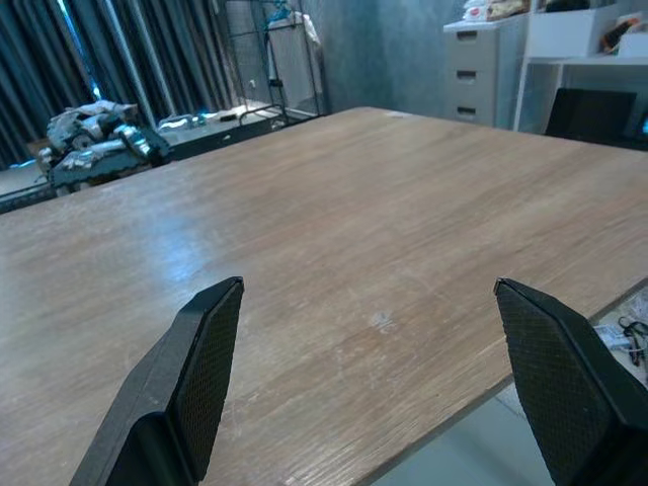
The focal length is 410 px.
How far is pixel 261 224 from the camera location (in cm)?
45.0

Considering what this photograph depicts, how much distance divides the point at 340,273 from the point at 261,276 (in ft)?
0.23

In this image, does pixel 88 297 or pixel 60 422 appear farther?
pixel 88 297

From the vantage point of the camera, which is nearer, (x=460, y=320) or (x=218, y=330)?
(x=218, y=330)

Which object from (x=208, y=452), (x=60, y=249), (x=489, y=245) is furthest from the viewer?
(x=60, y=249)

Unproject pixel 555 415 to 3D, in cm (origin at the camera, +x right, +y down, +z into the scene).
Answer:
(4.5, 3.5, 8.0)

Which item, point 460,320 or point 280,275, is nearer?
point 460,320

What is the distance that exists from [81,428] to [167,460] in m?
0.22

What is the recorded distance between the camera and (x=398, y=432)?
204 mm

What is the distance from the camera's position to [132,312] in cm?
33.5

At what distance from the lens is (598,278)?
28.4 cm

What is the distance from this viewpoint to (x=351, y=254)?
1.184 ft

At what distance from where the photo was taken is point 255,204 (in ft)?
1.66

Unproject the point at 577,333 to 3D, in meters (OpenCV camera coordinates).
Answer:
(0.049, 0.019, 0.079)

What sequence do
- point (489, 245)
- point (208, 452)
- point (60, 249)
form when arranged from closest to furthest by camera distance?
point (208, 452) < point (489, 245) < point (60, 249)

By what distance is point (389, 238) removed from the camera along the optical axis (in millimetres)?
376

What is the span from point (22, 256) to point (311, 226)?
0.35m

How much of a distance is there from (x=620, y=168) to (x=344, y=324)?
1.171ft

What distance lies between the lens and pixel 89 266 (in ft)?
1.40

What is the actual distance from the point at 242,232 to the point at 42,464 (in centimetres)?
26.2

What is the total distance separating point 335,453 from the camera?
19.8cm

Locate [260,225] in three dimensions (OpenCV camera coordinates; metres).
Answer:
(-0.069, -0.012, 0.448)

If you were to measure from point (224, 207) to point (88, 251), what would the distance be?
16.0 cm
